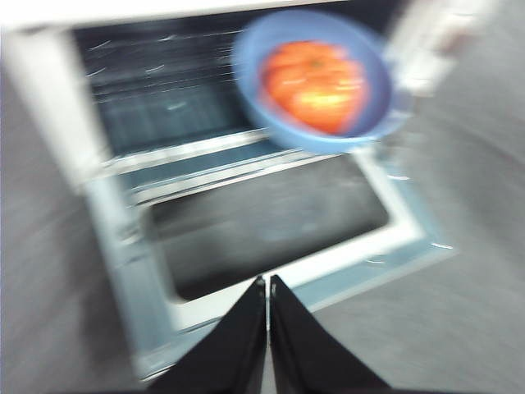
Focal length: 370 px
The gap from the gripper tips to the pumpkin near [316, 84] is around 8.7 in.
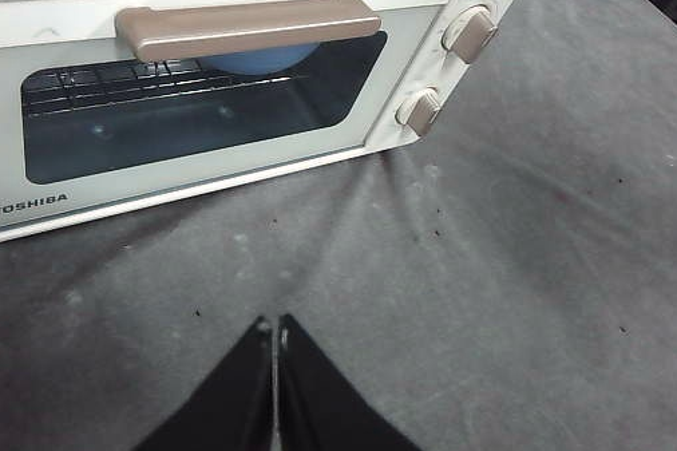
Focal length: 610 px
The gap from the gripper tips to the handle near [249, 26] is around 7.6 in.
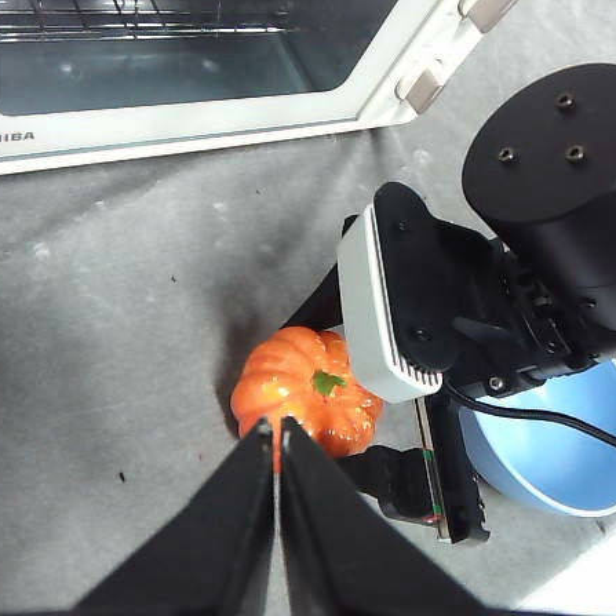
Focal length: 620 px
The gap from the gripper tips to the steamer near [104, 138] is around 11.2 in.
